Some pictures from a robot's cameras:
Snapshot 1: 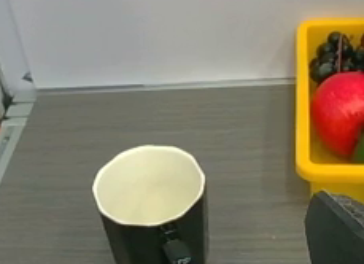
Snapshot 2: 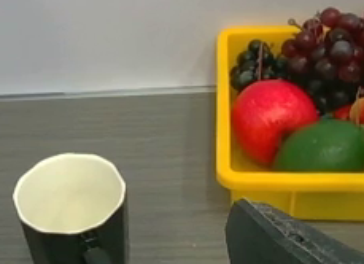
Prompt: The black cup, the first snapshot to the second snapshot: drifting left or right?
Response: Left

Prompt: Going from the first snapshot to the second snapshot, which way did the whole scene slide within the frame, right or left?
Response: Left

